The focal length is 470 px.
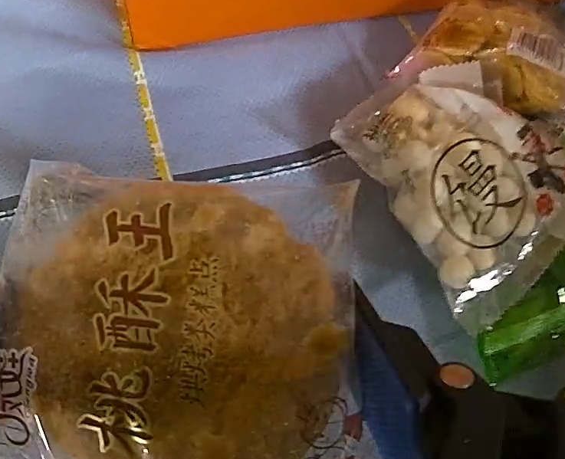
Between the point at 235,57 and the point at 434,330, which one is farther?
the point at 235,57

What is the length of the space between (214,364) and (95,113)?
0.147m

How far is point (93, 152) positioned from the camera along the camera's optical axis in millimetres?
185

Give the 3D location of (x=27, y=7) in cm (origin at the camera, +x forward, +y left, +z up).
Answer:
(20.9, 13.6, 12.1)

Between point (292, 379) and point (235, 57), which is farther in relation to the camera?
point (235, 57)

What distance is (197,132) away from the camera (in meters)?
0.199

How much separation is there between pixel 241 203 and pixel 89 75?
14.0 centimetres

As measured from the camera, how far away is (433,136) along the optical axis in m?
0.178

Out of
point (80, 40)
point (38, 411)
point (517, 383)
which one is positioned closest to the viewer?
point (38, 411)

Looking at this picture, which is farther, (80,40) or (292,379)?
(80,40)

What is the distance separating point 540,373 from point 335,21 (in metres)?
0.202

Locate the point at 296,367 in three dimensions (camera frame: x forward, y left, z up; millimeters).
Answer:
(94, -4, -28)

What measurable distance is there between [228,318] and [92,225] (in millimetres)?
36

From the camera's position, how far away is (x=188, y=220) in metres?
0.099

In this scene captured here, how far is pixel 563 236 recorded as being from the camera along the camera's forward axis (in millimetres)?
167

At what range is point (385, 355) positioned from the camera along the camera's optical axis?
9.0cm

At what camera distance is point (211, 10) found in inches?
7.81

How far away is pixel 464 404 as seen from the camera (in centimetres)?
7.7

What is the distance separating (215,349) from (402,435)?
0.131ft

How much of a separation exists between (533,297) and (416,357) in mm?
108

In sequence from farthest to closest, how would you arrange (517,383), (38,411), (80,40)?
1. (80,40)
2. (517,383)
3. (38,411)

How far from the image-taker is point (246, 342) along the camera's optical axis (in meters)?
0.092

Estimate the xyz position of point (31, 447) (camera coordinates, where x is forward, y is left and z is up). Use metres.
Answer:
(0.080, 0.048, -0.047)
